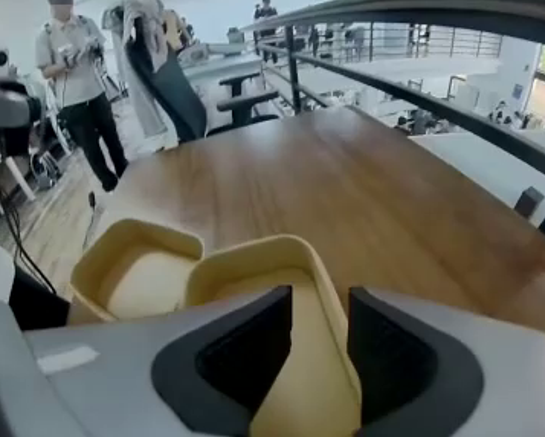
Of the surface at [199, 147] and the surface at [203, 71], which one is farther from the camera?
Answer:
the surface at [203, 71]
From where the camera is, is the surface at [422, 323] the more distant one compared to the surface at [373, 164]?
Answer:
no
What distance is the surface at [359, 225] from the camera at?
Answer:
269 millimetres
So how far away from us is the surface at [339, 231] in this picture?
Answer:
271 millimetres
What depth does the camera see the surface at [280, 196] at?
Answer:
339 millimetres
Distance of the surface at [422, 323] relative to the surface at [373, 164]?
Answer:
328 millimetres
